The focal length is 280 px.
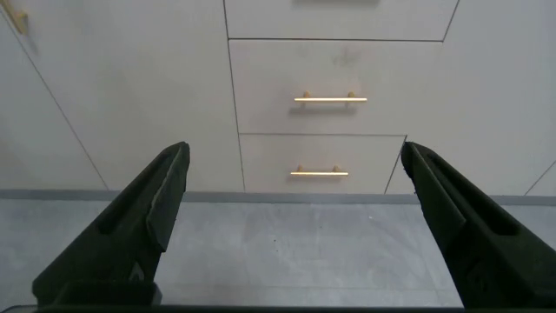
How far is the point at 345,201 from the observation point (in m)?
0.955

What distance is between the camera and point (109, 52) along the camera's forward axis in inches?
22.47

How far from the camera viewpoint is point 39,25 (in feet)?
1.760

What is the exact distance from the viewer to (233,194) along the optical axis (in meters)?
0.944

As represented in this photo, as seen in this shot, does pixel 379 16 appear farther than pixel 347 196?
No

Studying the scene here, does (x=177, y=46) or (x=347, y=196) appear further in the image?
(x=347, y=196)

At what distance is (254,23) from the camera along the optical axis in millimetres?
531

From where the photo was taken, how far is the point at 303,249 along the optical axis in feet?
2.767

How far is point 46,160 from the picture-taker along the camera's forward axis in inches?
30.74

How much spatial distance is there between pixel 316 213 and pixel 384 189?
0.226 metres

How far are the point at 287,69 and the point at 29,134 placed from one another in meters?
0.673

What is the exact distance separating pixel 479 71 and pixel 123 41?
0.724 m

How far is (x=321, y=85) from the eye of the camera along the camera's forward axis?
2.020 ft

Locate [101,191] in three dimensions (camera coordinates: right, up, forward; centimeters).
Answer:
(-59.6, -11.7, 95.8)

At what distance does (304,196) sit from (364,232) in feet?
0.708

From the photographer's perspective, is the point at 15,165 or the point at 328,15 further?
the point at 15,165

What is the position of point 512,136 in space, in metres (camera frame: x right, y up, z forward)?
(0.583, 0.052, 0.705)

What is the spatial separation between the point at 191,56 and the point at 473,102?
623 mm

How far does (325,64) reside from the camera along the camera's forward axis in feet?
1.914

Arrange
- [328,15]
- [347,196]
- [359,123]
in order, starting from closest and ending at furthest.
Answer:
1. [328,15]
2. [359,123]
3. [347,196]

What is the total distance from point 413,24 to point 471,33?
114 millimetres

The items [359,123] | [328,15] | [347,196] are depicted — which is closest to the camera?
[328,15]

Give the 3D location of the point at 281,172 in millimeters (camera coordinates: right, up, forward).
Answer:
(9, -44, 799)
